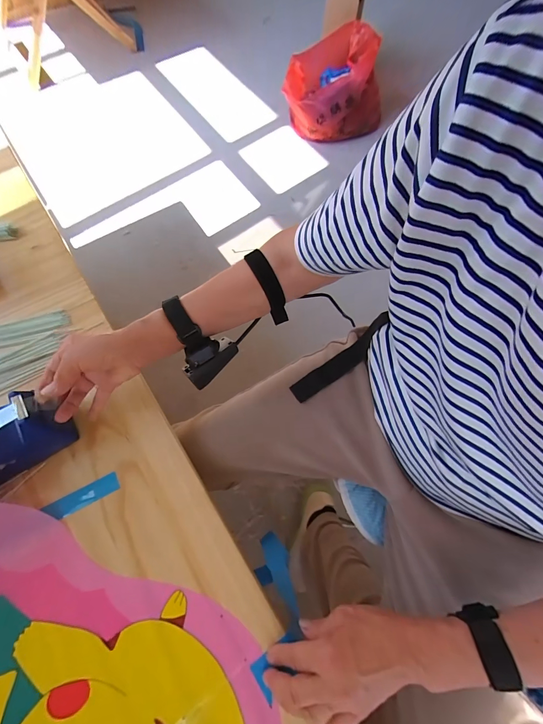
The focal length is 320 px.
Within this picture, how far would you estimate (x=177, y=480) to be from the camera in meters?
0.432

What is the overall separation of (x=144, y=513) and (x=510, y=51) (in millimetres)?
512

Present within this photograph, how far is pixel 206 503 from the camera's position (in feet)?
1.389

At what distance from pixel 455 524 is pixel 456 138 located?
402mm

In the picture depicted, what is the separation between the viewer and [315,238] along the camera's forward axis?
0.301m

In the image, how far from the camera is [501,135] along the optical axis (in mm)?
163

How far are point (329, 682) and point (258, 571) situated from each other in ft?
1.912

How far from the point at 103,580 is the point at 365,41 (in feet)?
5.562

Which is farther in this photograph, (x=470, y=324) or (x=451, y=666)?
(x=451, y=666)

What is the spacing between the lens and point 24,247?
21.54 inches

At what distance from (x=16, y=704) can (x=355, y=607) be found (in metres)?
0.382

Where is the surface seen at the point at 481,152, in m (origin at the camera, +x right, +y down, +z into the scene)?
(0.112, -0.111, 0.171)

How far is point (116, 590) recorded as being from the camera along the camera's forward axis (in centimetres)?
38.4

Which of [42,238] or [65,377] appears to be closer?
[65,377]

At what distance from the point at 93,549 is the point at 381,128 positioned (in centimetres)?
175.2

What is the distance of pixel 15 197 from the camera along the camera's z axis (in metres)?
0.586

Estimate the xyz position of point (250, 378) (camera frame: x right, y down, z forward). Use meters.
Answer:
(-0.071, 0.052, 1.035)

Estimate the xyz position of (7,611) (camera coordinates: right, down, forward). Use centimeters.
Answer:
(-30.8, 29.0, 36.6)

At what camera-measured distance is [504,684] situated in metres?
0.287

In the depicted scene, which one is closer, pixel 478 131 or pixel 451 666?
pixel 478 131

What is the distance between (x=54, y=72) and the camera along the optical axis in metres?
1.575

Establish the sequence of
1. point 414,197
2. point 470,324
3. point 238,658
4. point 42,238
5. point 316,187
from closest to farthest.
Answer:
1. point 414,197
2. point 470,324
3. point 238,658
4. point 42,238
5. point 316,187

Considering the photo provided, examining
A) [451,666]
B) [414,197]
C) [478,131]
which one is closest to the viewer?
[478,131]
